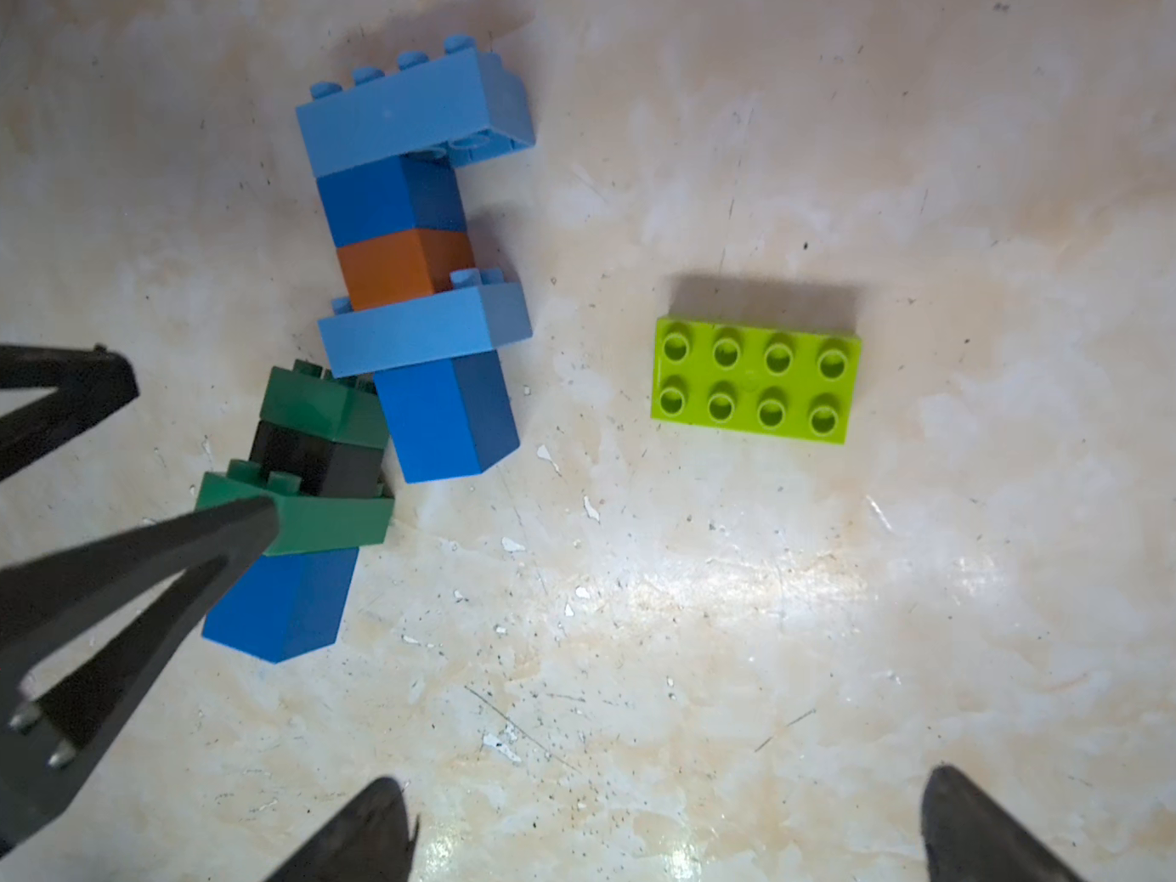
Input: From the image, estimate how long the lime lego brick seen at [734, 375] really is. (Unit: centimetres) Reply in plain English.
Output: About 6.3 centimeters.
